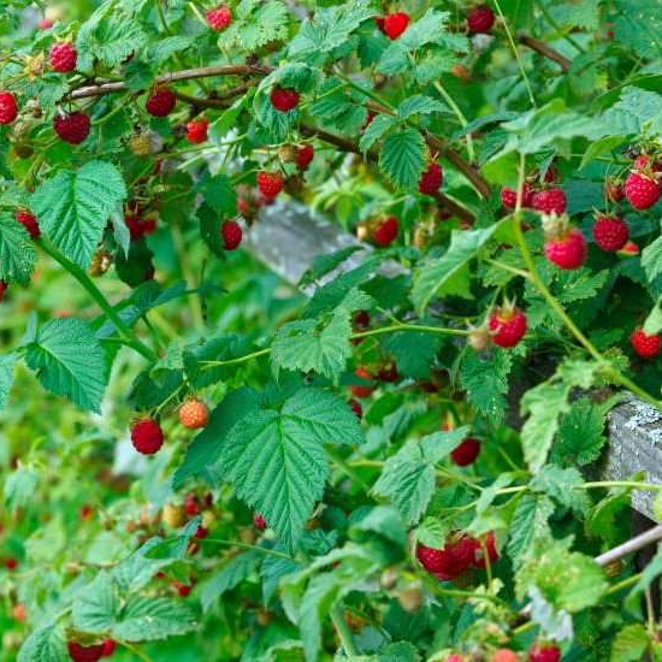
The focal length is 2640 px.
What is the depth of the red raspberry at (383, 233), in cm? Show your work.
Edge pixels: (385, 215), (385, 247)
Real size ≈ 2.2 cm
Size in pixels = 247 − 215 = 32 px
Distance = focal length × real size / size in pixels = 2640 × 2.2 / 32 = 181.5 cm
